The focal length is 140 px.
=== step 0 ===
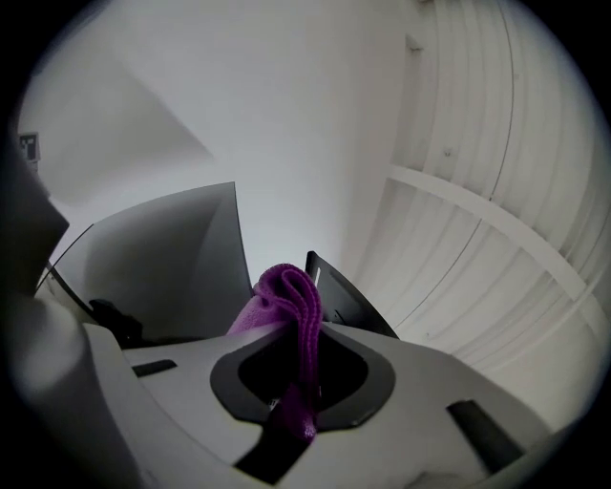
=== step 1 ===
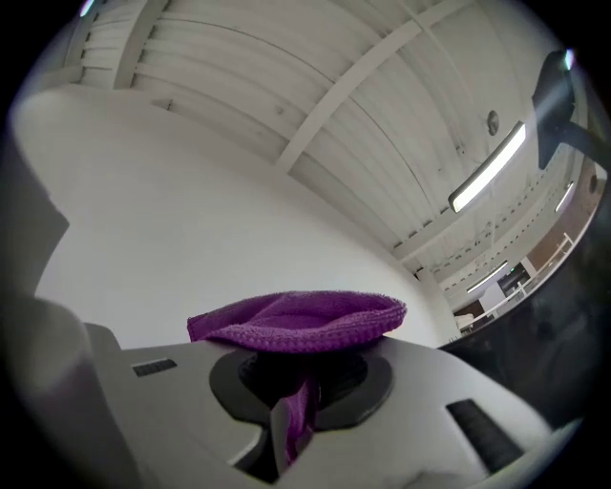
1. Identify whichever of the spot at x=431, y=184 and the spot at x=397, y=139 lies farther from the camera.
the spot at x=431, y=184
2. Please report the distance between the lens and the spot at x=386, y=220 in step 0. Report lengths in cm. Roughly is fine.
132 centimeters
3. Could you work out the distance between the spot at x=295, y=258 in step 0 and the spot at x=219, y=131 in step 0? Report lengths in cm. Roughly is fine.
89 centimeters
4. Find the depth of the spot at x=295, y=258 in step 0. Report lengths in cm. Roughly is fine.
107 centimeters
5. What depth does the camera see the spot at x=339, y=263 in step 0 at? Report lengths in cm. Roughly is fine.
138 centimeters
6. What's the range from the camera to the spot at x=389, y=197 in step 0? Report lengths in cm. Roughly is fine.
118 centimeters
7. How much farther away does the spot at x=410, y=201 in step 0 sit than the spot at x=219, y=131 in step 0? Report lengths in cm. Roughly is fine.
59 centimeters
